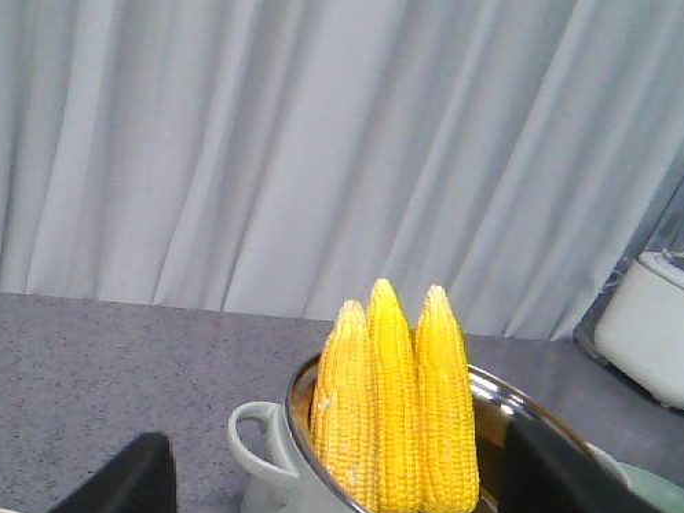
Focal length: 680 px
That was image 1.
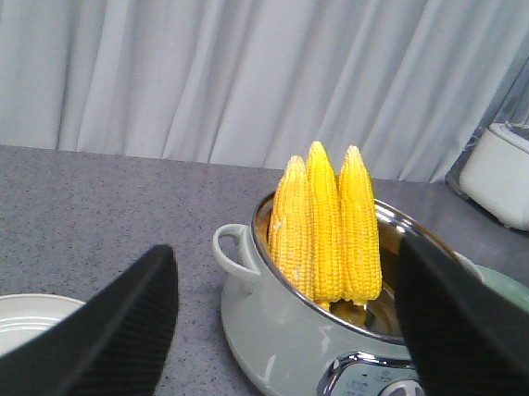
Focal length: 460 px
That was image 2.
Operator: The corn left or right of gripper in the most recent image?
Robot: Right.
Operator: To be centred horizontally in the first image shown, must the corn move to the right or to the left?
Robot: Left.
